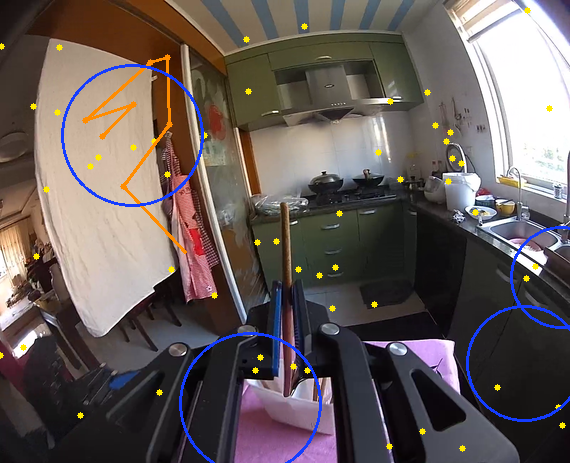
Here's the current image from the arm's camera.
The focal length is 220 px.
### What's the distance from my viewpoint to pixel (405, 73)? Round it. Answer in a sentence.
The camera sees pixel (405, 73) at a depth of 1.4 m.

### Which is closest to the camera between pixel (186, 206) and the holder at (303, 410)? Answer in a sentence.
Of pixel (186, 206) and the holder at (303, 410), the shallower in depth is the holder at (303, 410).

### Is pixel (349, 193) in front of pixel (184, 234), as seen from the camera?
No.

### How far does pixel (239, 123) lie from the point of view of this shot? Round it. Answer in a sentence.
Seen from the camera, pixel (239, 123) lies at a depth of 1.7 m.

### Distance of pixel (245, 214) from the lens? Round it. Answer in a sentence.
The range from the camera to pixel (245, 214) is 1.8 m.

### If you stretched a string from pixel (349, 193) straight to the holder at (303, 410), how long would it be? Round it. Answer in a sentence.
distance from pixel (349, 193) to the holder at (303, 410) is roughly 1.9 m

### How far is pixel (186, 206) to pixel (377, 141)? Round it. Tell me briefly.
Straight-line distance, pixel (186, 206) to pixel (377, 141): 1.9 m.

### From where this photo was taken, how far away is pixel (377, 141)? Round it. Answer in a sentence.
From where the picture was taken, pixel (377, 141) is about 2.0 m away.

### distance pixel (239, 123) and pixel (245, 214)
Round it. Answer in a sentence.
From pixel (239, 123) to pixel (245, 214) it is 0.8 m.

